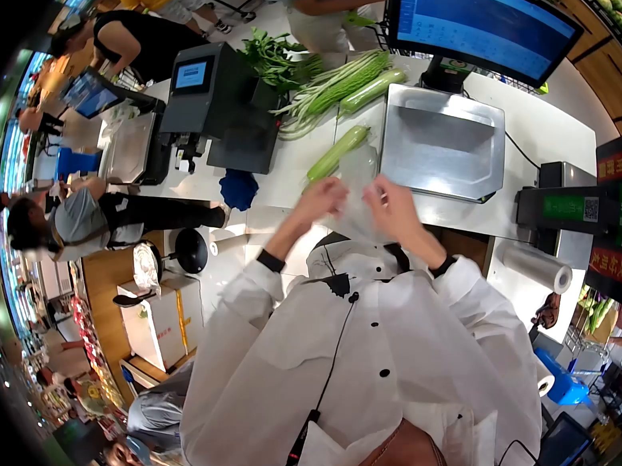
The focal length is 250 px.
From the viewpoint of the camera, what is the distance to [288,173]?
786 mm

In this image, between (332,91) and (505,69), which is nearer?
(505,69)

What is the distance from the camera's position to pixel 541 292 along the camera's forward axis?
633 millimetres

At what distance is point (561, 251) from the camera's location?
47.2 cm

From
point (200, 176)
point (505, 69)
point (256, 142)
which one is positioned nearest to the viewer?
point (505, 69)

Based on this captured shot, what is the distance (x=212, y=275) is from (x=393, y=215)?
172.3cm

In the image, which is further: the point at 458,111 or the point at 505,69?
the point at 458,111

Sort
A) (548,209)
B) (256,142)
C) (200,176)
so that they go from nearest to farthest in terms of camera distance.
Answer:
1. (548,209)
2. (256,142)
3. (200,176)

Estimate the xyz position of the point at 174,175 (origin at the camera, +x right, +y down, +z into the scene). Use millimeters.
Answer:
(-603, -248, 932)

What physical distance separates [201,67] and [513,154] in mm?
978

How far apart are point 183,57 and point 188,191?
577 millimetres

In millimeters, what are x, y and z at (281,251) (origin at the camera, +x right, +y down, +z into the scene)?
(-51, 32, 428)

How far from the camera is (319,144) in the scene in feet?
2.525

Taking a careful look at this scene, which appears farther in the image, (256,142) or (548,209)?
(256,142)

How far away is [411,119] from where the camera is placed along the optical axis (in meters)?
0.568

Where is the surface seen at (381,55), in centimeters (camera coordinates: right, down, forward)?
(21.0, -59.1, 62.8)

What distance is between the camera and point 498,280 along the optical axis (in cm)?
68.4

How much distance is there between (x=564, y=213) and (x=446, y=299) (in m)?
0.455

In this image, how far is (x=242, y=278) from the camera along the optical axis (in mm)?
411

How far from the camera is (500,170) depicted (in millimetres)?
518

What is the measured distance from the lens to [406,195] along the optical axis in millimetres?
384

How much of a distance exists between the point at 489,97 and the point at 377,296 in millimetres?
816

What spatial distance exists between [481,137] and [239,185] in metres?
0.780
